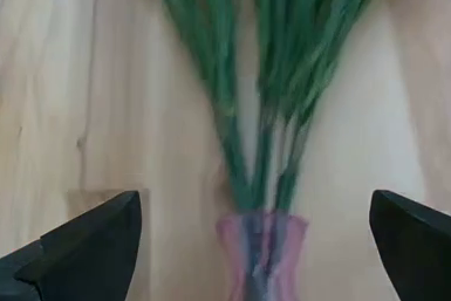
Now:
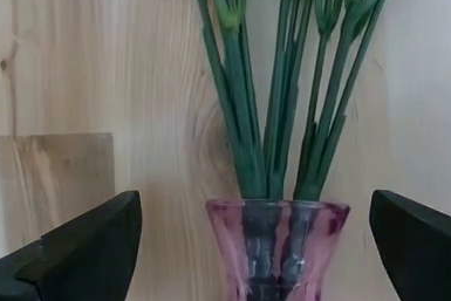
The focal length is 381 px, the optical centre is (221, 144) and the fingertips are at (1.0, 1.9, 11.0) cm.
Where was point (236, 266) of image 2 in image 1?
[236, 260]
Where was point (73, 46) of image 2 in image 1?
[126, 132]
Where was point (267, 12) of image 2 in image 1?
[250, 113]
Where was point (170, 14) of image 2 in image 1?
[190, 116]
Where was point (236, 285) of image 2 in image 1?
[236, 274]
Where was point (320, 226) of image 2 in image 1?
[292, 230]
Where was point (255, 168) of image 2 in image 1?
[246, 198]
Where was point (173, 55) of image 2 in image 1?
[192, 141]
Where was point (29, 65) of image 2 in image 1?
[96, 143]
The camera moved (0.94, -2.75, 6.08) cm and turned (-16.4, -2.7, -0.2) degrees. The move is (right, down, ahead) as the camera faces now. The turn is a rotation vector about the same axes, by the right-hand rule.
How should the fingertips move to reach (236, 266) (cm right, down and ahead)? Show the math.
Same point in image 1: (236, 260)
Lens distortion: small
Without the rotation = (236, 260) rotated by (16.4, 2.7, 0.2) degrees = (253, 148)
Parallax in y = 148 - 266 = -118 px
Pixels from centre = 148 - 144 = 4 px
Depth = (focal length * move down - pixels from centre * move ahead) / parallax = (381 * (-2.75) - 4 * 6.08) / (-118) = (-1047.75 - 24.32) / (-118) = -1072.07 / (-118) = 9.1 cm
Right of the camera = (x - centre x) * depth / focal length = (236 - 221) * 9.1 / 381 = 0.4 cm
Down from the camera = (y - centre y) * depth / focal length = (266 - 144) * 9.1 / 381 = 2.9 cm
Offset = (right, down, depth) - fingertips = (0.4, 2.9, 9.1) - (1.0, 1.9, 11.0) = (-0.6, 1.0, -1.9) cm
Between the fingers? yes
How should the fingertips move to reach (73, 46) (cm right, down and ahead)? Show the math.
Same point in image 1: (126, 132)
Lens distortion: small
Without the rotation = (126, 132) rotated by (16.4, 2.7, 0.2) degrees = (141, 19)
Parallax in x = 141 - 73 = 68 px
Pixels from centre = 141 - 221 = -80 px
Depth = (focal length * move right - pixels from centre * move ahead) / parallax = (381 * 0.94 - (-80) * 6.08) / 68 = (358.14 - (-486.4)) / 68 = 844.54 / 68 = 12.4 cm
Right of the camera = (x - centre x) * depth / focal length = (73 - 221) * 12.4 / 381 = -4.8 cm
Down from the camera = (y - centre y) * depth / focal length = (46 - 144) * 12.4 / 381 = -3.2 cm
Offset = (right, down, depth) - fingertips = (-4.8, -3.2, 12.4) - (1.0, 1.9, 11.0) = (-5.8, -5.1, 1.4) cm
Between the fingers? no
